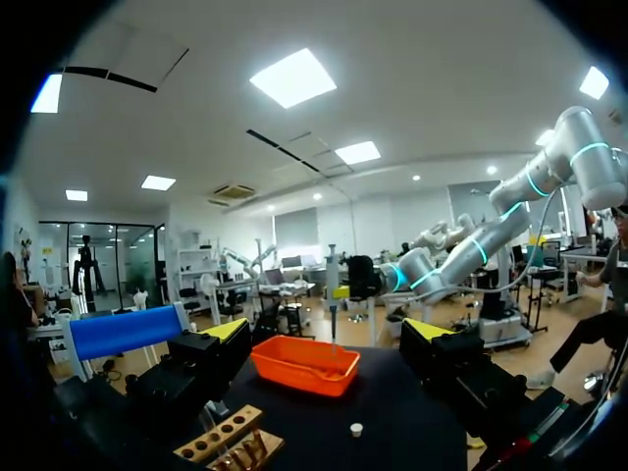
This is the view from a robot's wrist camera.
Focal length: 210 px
> I want to know how far the orange bin at column 295, row 366 is from the camera.
[a] 0.21 meters
[b] 0.43 meters
b
> Can you see whether point column 272, row 308 or point column 316, row 144 is farther from the camera?
[a] point column 316, row 144
[b] point column 272, row 308
a
> How far away from the viewer does point column 362, row 283 sit?
[a] 0.53 meters
[b] 0.28 meters
a
> Compute the depth of point column 301, row 69 in camera coordinates.
[a] 1.23 meters
[b] 2.08 meters
a
> Which has the larger depth value, point column 232, row 303 or point column 154, row 212?
[a] point column 232, row 303
[b] point column 154, row 212
b
> Estimate depth: point column 461, row 145.
[a] 4.42 meters
[b] 2.61 meters
b
> From point column 154, row 212, how far is the orange bin at column 295, row 366?
[a] 20.68 meters
[b] 38.06 meters
[c] 6.10 meters
[d] 11.23 meters
c
